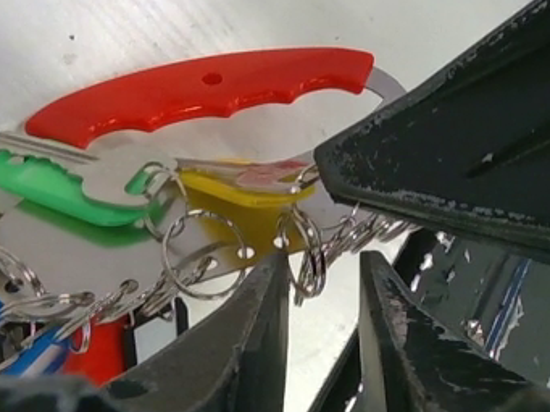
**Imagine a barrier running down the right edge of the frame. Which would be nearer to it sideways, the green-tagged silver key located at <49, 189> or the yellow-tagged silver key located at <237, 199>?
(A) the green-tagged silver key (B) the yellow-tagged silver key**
(B) the yellow-tagged silver key

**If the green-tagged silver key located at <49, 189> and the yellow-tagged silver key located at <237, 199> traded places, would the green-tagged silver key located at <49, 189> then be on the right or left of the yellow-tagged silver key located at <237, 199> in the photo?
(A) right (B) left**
(A) right

